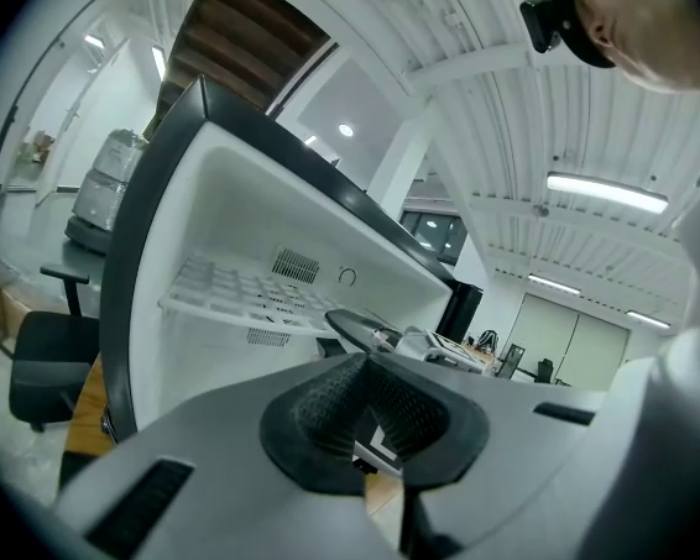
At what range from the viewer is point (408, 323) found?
1.115 ft

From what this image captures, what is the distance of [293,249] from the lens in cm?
32.0

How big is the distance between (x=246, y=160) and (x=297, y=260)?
0.248 m

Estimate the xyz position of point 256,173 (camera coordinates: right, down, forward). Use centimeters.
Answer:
(-6.0, -6.6, 10.2)

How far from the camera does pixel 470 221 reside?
257.1 centimetres

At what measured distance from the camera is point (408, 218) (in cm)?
612.5

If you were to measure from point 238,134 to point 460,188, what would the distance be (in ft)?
8.470

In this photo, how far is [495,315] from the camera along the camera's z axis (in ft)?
14.767

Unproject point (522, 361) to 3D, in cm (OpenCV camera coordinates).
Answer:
(459.8, 232.3, 369.6)

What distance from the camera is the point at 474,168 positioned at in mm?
1744

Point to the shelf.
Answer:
(235, 293)

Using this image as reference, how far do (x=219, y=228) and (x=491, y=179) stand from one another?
2690 millimetres

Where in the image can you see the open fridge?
[204, 187]

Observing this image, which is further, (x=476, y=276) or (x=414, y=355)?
(x=476, y=276)

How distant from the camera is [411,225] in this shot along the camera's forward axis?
6.040 m

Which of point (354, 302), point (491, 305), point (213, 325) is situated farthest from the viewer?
point (491, 305)

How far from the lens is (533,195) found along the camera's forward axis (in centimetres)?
148.6

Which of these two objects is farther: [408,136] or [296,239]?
[408,136]

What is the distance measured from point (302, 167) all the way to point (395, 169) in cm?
138.3
